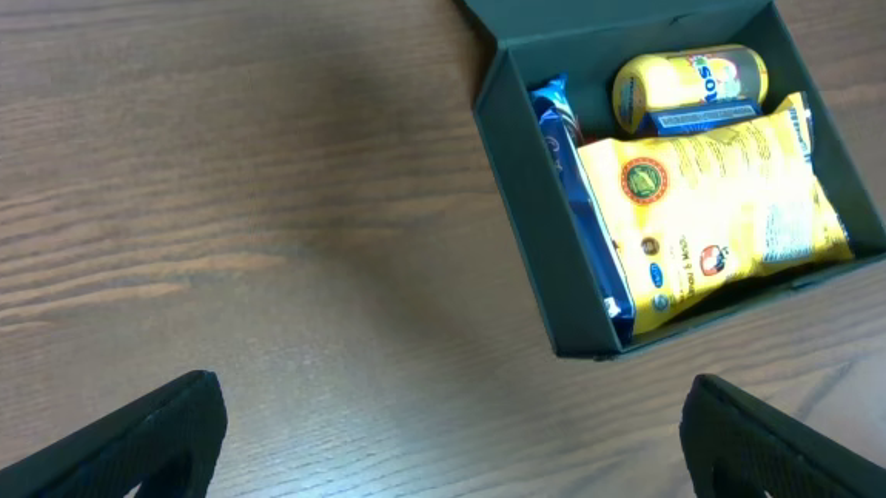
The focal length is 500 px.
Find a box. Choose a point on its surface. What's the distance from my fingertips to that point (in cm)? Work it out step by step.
Where the fingertips would meet: pixel (444, 399), depth ≈ 9.5 cm
Box: pixel (580, 5), depth ≈ 31.6 cm
Forward = object depth − fingertip depth = 31.6 − 9.5 = 22.1 cm
Right of the fingertips ≈ 8.3 cm
Down from the fingertips ≈ -17.1 cm
Distance = √(forward² + right² + down²) = √(22.1² + 8.3² + (-17.1)²) = 29.1 cm
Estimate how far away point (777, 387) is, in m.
0.347
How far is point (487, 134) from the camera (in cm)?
34.6
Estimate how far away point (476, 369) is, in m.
0.317
